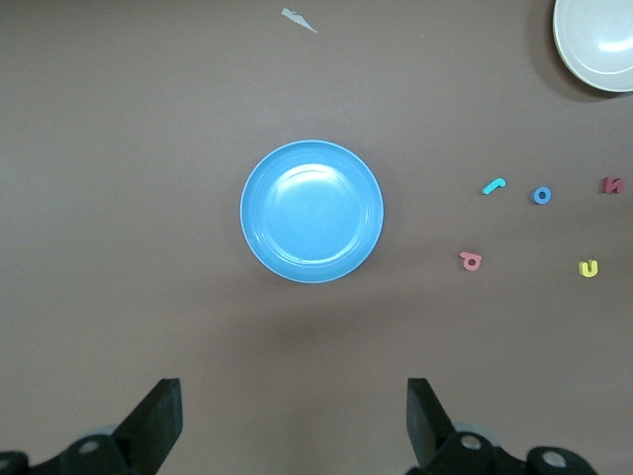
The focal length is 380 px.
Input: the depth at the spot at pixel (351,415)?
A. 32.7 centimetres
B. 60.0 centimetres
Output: B
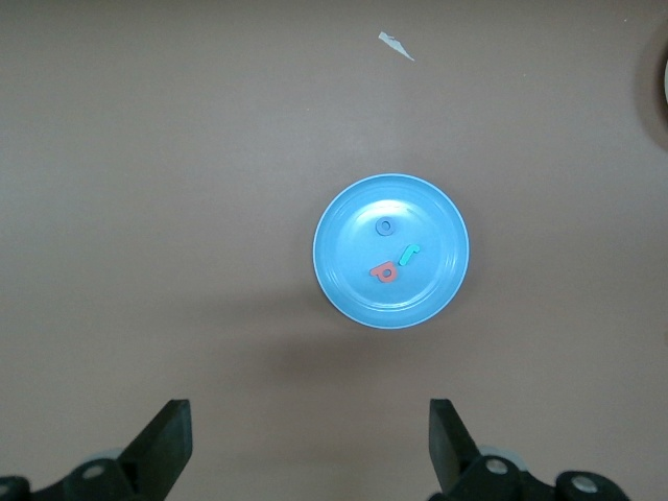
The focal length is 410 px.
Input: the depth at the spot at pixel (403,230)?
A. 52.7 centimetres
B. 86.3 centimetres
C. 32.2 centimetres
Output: A
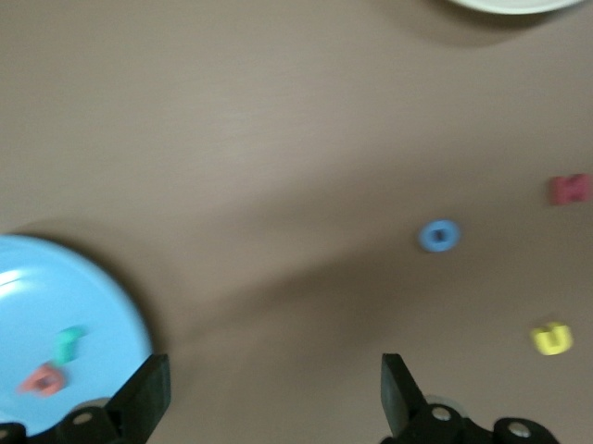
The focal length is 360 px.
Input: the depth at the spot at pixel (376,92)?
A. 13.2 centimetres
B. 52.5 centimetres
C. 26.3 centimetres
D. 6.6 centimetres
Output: C
